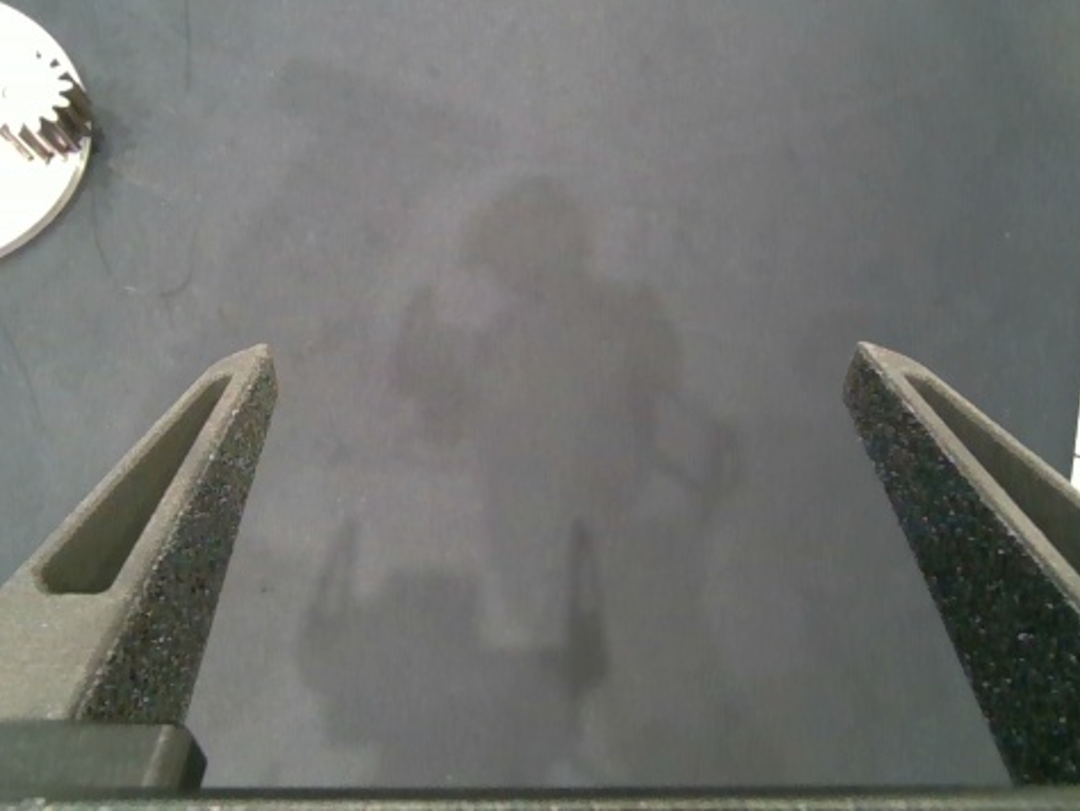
What's the minimum gripper opening that fits around the gear at (x=35, y=105) in cm? No need to be exact. Leave out the unit. Answer: 4
